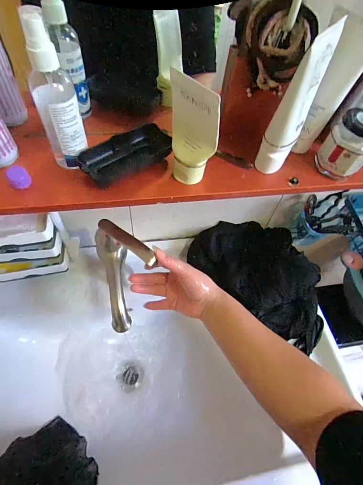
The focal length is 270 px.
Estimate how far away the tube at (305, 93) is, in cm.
28.5
